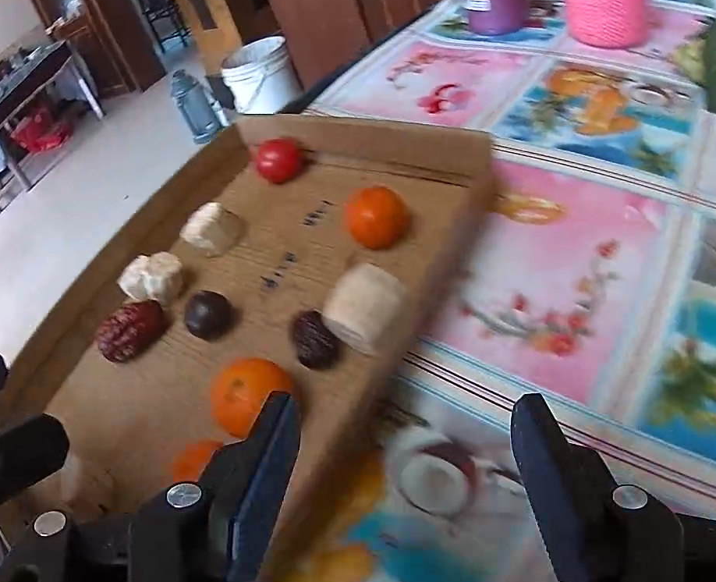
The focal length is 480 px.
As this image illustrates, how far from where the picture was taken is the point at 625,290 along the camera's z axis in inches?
7.63

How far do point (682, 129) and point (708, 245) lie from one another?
10.7 cm

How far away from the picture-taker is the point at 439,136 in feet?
0.81

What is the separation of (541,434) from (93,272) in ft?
0.92

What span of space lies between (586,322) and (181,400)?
196 mm

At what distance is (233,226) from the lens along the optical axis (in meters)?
0.29

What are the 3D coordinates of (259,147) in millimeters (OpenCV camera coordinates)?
(-69, -98, 315)

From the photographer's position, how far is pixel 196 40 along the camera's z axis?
6.786 feet

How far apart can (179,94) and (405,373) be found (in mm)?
2155

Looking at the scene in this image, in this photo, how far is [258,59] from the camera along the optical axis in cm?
181.8

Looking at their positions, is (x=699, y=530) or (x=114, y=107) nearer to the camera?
(x=699, y=530)

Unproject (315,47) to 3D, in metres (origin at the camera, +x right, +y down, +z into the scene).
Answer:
(-0.168, -0.869, 1.563)

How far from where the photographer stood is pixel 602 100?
288 mm

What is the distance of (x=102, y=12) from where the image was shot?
2.73 meters

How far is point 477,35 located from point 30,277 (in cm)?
237.6

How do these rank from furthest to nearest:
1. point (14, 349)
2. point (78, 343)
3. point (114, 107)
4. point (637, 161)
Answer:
point (114, 107)
point (14, 349)
point (78, 343)
point (637, 161)

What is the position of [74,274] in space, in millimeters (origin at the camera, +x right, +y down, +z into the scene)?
(-1251, -64, 1841)

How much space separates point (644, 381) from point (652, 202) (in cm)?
10.8

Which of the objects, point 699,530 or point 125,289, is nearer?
point 699,530

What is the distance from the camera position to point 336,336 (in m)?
0.21

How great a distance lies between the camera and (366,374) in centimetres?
16.9

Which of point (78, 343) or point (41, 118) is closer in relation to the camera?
point (78, 343)

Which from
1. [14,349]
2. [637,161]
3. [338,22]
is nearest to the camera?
[637,161]
